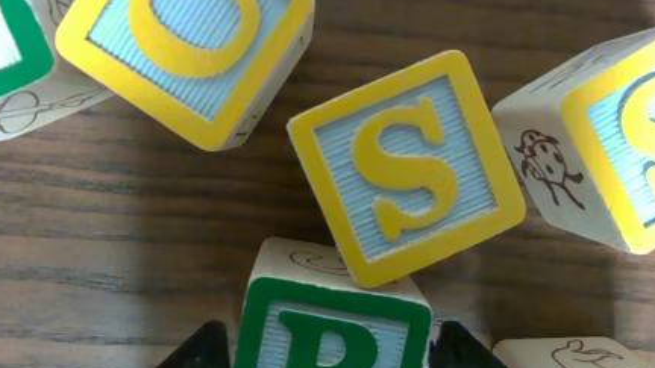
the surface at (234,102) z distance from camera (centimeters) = 7
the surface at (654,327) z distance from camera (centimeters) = 11
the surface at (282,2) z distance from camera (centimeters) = 7
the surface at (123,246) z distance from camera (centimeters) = 11
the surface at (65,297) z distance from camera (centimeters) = 11
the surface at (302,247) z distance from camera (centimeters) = 10
